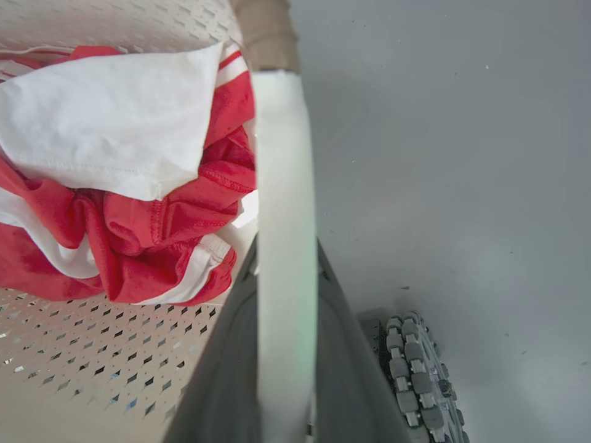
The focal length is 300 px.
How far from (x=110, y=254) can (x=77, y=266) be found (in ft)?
0.086

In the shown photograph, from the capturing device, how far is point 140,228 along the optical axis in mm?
175

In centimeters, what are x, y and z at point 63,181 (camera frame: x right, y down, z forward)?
(-14.0, -2.4, 17.2)

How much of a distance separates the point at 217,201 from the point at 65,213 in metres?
0.089

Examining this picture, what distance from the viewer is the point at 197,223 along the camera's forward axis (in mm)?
194

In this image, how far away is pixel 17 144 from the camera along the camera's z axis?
0.526 ft

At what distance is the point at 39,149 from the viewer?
0.164 meters

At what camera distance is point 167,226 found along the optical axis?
0.186m

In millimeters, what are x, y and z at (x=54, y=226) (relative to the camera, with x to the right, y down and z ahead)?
(-139, 3, 166)

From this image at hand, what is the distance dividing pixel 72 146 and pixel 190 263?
0.317 ft

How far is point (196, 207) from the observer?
19.4cm

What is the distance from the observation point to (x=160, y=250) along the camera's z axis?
0.190m

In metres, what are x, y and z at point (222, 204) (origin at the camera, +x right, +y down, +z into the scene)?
(-0.050, -0.012, 0.202)

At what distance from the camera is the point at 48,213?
0.164 metres

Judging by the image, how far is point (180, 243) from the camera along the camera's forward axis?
194 mm
